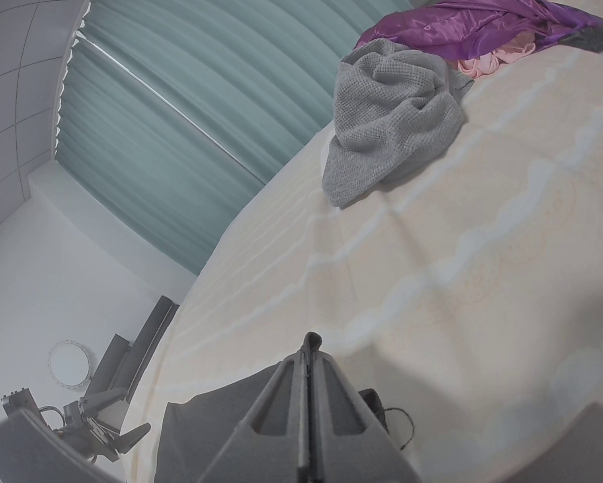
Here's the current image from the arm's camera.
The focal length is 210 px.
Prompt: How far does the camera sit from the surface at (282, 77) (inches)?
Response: 43.5 in

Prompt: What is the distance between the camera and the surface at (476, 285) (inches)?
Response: 3.0 in

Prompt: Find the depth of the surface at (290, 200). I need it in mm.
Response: 461 mm

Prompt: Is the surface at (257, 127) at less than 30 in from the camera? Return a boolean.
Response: False

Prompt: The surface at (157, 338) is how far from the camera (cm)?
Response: 176.5 cm

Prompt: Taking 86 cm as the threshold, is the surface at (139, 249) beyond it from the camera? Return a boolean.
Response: True

